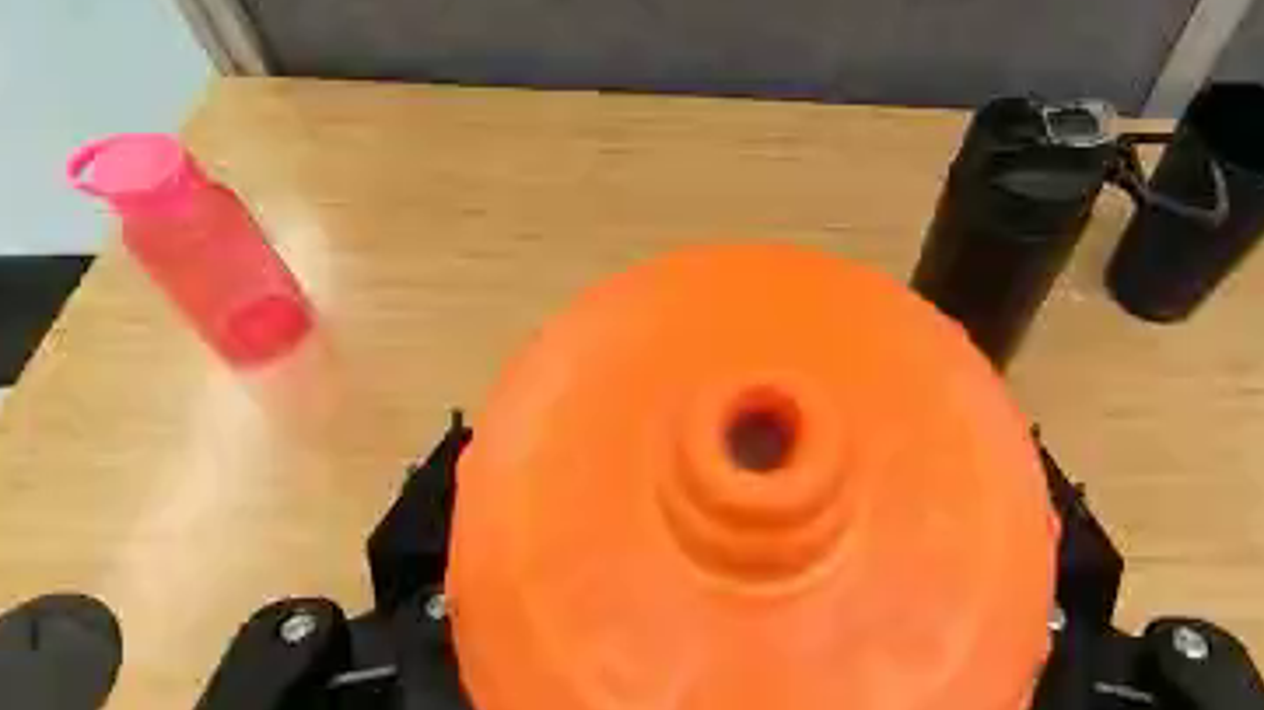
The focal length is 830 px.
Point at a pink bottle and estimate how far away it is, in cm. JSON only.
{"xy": [187, 225], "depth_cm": 48.9}
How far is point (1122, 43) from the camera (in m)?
0.738
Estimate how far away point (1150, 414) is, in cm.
58.4
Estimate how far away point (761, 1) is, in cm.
72.0
